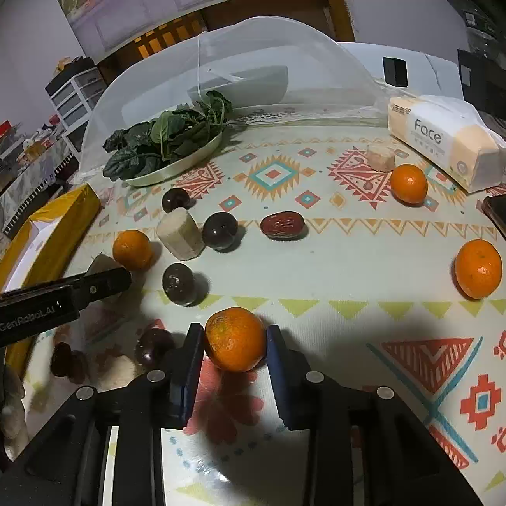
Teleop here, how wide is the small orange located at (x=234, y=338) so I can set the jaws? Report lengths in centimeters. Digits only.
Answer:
2.7
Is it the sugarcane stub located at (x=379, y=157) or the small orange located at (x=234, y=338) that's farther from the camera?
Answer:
sugarcane stub
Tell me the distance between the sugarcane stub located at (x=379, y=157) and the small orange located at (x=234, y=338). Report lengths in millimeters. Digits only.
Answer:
209
